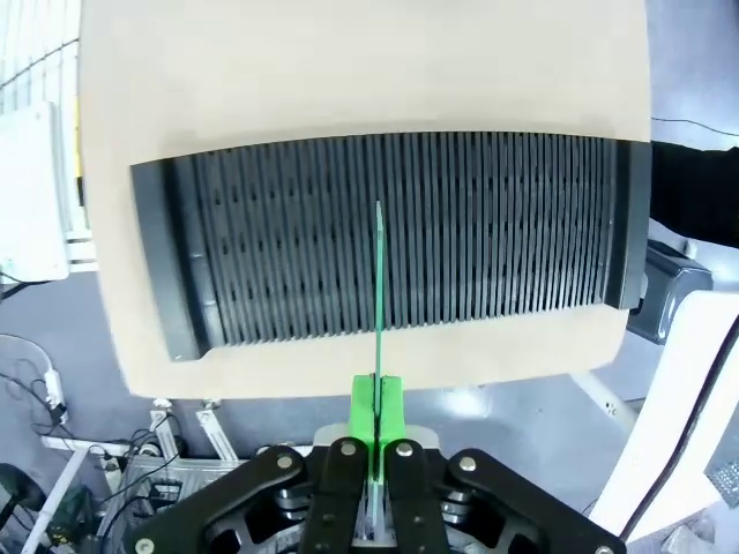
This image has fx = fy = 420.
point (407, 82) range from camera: 33.3cm.
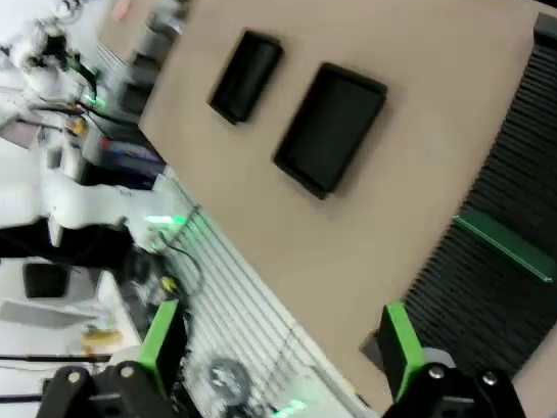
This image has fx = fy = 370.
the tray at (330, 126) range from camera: 57.3cm.
